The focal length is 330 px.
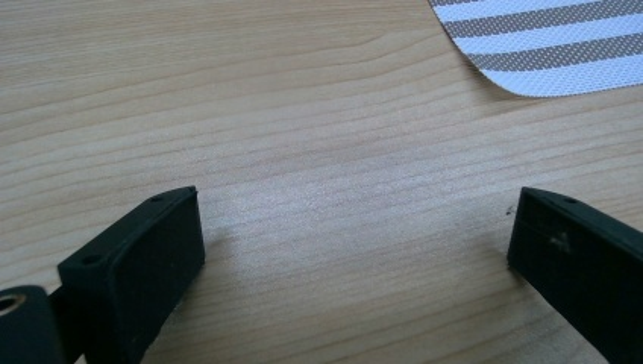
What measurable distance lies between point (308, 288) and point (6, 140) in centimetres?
12.1

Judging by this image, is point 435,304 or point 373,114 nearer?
point 435,304

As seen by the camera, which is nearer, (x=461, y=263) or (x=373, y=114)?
(x=461, y=263)

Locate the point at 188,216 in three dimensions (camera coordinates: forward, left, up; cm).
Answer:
(7.9, 3.2, -0.8)

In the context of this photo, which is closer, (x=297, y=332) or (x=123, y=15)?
(x=297, y=332)

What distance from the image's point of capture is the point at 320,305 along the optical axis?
92 mm

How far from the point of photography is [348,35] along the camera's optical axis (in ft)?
0.460

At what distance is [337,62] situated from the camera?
0.437 feet

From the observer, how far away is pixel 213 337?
0.088 meters

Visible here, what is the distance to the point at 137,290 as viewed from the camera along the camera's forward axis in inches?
2.42

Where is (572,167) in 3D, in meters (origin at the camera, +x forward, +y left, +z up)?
(0.111, -0.085, 0.005)

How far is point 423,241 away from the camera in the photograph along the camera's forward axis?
0.100 m

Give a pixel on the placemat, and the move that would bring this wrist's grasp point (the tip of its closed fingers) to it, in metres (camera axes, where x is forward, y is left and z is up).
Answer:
[546, 46], offset (0.022, -0.084, 0.064)

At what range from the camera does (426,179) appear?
0.110 m

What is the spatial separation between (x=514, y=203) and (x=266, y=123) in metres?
0.088

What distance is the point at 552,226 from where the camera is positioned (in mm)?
73

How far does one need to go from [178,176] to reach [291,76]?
58 mm

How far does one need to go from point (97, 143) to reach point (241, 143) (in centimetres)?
5.2
